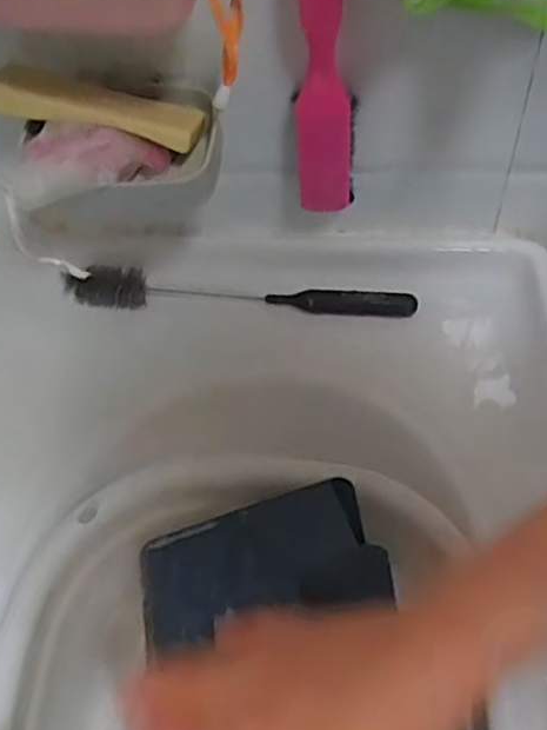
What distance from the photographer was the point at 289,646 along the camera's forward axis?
34.5 cm

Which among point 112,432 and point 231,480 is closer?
point 231,480

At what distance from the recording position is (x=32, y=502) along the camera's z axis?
554mm

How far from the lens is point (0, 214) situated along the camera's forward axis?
61.1 centimetres

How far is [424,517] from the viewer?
19.97 inches

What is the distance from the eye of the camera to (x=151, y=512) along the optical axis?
0.524 metres

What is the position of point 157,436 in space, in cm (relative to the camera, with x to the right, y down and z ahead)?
(-8.8, 5.3, 58.1)

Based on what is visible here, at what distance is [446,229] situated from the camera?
2.008ft

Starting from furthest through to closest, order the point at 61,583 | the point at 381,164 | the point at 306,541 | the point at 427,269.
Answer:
1. the point at 427,269
2. the point at 381,164
3. the point at 61,583
4. the point at 306,541

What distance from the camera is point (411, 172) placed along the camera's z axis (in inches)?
22.13

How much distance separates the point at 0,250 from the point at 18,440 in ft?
0.521

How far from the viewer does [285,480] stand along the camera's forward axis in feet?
1.721

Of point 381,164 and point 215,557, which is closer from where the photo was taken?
point 215,557

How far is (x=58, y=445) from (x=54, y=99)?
0.250m

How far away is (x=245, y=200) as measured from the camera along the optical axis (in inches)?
23.83

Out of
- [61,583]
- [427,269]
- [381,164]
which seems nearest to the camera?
[61,583]

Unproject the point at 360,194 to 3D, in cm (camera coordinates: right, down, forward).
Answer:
(7.0, -13.6, 58.3)

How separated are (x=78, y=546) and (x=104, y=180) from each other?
23.7 centimetres

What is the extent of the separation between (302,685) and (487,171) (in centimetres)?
40.4

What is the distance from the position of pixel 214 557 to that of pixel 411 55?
329 millimetres

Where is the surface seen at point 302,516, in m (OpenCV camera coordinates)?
(0.018, 0.089, 0.451)

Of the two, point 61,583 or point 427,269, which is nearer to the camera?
point 61,583

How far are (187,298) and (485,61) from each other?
0.302m
